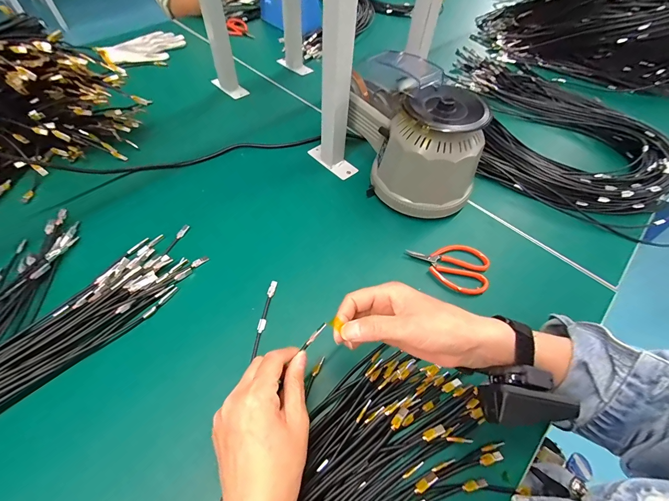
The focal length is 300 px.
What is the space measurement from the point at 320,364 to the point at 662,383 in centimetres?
29.5

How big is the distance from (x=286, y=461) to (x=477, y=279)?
0.33m

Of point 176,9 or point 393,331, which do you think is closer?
point 393,331

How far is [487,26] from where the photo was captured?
3.172ft

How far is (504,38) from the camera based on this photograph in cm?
87.1

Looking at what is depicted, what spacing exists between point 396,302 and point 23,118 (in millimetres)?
691

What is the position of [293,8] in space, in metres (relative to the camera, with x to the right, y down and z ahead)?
(-0.092, -0.547, 0.679)

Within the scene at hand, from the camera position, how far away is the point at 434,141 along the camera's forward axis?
0.40 m

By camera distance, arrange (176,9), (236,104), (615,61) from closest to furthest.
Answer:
(236,104) < (615,61) < (176,9)

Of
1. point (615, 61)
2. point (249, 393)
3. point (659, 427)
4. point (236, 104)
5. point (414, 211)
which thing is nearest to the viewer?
point (249, 393)

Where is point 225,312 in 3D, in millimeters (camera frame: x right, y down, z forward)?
(-148, 85, 408)

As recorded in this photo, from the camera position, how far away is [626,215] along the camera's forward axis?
0.50m

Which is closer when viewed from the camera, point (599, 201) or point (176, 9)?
point (599, 201)

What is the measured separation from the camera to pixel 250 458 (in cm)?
20.1

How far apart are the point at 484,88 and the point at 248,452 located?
0.85m

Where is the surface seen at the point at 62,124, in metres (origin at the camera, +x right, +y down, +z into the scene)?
(-0.478, -0.221, 0.531)

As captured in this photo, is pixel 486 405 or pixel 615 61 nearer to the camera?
pixel 486 405

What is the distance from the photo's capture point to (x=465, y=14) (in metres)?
1.29

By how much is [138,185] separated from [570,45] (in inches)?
42.70

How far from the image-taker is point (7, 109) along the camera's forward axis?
0.50 meters

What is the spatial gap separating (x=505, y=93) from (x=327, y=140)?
49.8cm

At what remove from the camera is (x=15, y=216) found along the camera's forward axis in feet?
1.51

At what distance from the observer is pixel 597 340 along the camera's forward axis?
0.28m
